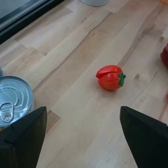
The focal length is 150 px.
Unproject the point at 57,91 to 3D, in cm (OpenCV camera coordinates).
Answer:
(-5.0, 1.4, 27.6)

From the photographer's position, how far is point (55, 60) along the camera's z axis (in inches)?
12.29

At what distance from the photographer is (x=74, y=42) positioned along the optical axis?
34.6 centimetres

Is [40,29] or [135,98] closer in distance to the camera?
[135,98]

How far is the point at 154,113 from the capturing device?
281 mm

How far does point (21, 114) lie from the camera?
0.214 metres

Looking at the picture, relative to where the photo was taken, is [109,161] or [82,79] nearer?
[109,161]

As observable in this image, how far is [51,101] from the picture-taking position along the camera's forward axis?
26.5 centimetres

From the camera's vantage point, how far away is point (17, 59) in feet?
0.987

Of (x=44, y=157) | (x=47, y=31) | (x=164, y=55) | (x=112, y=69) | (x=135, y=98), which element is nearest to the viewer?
(x=44, y=157)

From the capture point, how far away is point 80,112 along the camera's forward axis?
262 mm

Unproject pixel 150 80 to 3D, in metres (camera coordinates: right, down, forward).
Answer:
(0.134, -0.006, 0.317)

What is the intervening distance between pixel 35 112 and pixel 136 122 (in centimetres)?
5.9

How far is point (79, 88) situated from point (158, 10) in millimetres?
352

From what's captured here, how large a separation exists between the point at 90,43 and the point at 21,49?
0.505 ft

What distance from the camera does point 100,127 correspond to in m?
0.254
